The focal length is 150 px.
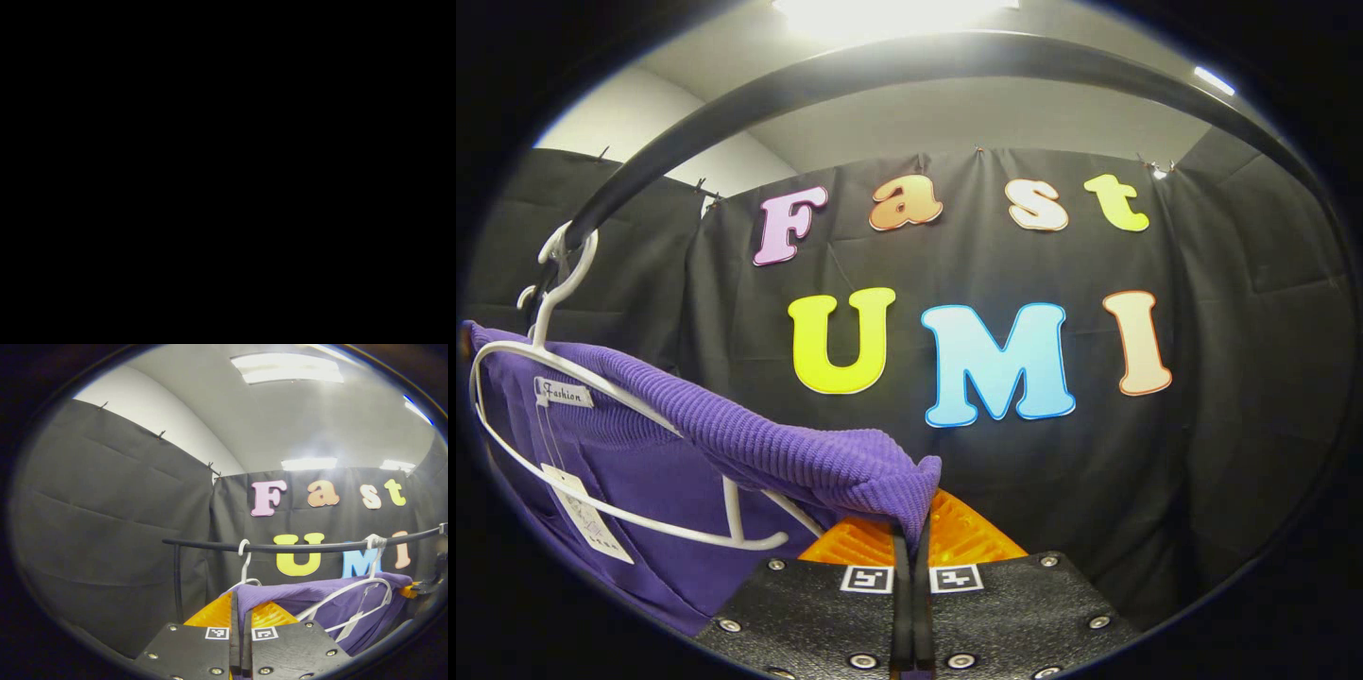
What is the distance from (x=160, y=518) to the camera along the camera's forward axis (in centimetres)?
83.8

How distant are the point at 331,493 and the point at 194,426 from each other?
1763mm

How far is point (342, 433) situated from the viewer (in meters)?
1.522

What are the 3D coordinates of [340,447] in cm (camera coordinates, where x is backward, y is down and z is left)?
(-186.6, -141.0, -213.9)

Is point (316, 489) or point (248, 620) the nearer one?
point (248, 620)

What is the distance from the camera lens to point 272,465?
10.082ft

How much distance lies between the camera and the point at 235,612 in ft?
0.274

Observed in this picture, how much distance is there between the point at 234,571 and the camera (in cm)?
87.5

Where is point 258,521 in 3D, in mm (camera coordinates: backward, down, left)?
(-1047, 82, -246)

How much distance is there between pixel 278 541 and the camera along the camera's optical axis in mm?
908

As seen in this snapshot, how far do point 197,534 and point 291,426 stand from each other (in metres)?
2.202

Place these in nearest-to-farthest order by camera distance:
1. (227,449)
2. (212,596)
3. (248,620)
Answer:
(248,620), (212,596), (227,449)

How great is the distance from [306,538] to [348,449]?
2607mm

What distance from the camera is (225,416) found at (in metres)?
1.724

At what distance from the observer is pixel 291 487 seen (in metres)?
1.059

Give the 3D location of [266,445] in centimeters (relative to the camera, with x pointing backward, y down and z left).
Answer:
(-238.3, -138.4, -75.4)

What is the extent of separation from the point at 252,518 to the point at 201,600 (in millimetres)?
758

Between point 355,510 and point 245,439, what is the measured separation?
2.164m

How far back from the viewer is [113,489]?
62.6cm

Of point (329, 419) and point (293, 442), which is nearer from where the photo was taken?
point (329, 419)

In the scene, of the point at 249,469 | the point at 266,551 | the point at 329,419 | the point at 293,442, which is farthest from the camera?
the point at 249,469

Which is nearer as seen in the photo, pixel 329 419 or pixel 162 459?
pixel 162 459

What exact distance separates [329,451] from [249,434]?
163.3cm
